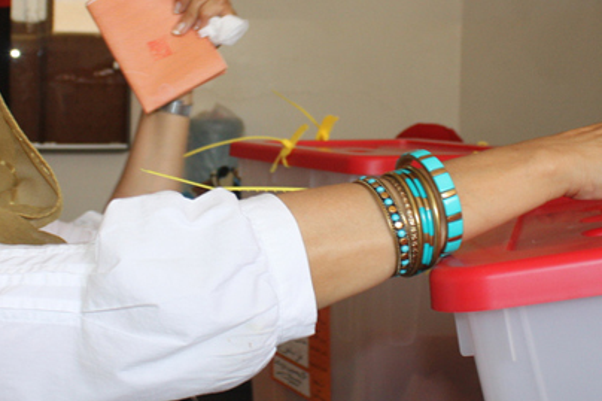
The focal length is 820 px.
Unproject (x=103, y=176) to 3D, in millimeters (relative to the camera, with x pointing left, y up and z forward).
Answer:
(1025, 123, 4209)

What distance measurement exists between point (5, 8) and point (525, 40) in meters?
2.54

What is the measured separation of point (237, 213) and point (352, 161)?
1.50 ft

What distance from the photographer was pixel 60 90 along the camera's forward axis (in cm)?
405

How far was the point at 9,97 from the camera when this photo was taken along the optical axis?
3942 mm

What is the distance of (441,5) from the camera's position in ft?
14.9

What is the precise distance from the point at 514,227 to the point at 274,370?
58 cm

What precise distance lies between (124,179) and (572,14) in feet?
9.33

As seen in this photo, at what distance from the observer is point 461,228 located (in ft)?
1.95

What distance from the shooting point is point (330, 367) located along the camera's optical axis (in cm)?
112

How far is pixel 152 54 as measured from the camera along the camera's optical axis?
3.50 ft

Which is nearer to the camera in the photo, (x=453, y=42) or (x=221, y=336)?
(x=221, y=336)

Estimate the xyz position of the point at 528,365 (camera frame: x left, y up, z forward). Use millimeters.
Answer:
(-149, -108, 582)

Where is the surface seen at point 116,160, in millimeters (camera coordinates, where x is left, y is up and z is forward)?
(955, 208, 4207)

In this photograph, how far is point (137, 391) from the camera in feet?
1.74

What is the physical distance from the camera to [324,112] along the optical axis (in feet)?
14.7

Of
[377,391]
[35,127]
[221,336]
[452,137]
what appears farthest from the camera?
[35,127]

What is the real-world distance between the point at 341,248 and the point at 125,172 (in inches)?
30.6

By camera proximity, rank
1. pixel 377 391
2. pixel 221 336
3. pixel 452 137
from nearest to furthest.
pixel 221 336 → pixel 377 391 → pixel 452 137

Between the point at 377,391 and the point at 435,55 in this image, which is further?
the point at 435,55

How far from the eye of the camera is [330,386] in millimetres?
1122

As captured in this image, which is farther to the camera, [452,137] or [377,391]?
[452,137]

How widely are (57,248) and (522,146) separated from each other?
36 cm
